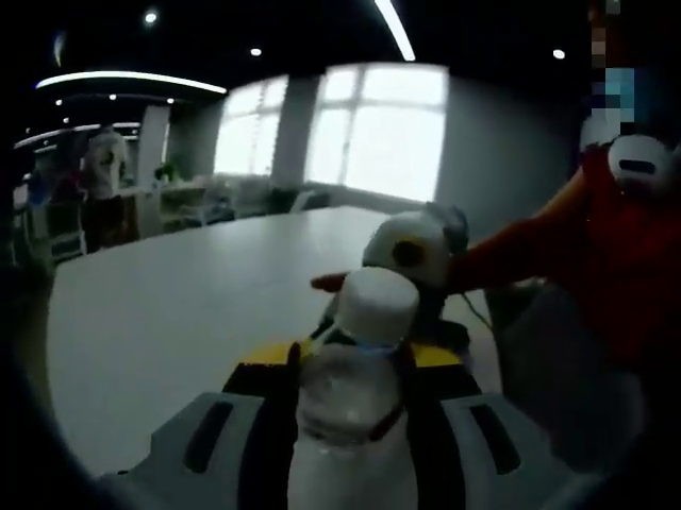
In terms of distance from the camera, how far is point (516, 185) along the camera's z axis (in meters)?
1.919

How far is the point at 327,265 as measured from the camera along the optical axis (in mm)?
734

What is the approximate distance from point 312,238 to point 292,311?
1.904 ft

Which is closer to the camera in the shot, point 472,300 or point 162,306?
point 162,306

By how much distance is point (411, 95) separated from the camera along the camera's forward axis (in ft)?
7.119

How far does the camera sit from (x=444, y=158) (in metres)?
2.225

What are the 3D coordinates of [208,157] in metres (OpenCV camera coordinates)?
(-3.006, -1.941, 3.826)

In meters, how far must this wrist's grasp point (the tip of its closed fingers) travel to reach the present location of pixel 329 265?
0.615

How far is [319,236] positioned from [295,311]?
0.629 m

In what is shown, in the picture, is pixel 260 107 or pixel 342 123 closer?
pixel 342 123

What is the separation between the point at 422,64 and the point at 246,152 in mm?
3109

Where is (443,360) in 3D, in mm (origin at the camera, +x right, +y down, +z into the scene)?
(42, 50, 87)

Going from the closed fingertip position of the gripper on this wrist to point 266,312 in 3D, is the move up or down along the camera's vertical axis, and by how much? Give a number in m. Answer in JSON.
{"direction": "down", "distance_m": 0.081}

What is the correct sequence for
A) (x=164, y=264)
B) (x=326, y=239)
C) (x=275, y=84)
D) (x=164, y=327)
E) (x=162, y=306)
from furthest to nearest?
(x=275, y=84) → (x=326, y=239) → (x=164, y=264) → (x=162, y=306) → (x=164, y=327)

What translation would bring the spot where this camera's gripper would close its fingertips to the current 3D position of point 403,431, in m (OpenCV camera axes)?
(0.073, 0.187, 0.091)

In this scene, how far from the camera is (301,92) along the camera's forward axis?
8.890ft

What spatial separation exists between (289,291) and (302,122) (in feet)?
9.892

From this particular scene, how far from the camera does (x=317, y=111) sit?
8.865 feet

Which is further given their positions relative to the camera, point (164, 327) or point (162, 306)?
point (162, 306)

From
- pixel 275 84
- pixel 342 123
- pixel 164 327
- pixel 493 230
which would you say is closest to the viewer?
pixel 164 327

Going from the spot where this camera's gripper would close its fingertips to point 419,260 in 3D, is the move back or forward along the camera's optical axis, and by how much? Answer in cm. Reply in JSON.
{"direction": "forward", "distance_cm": 4.3}

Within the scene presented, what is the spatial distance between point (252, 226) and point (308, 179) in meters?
2.150

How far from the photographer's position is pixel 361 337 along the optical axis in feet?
0.301

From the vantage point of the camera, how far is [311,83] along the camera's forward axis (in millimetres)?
2614

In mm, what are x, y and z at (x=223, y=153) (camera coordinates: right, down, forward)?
(-2443, -1860, 3620)

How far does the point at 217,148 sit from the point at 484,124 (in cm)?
457.1

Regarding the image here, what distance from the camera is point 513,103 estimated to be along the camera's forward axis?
1.665 metres
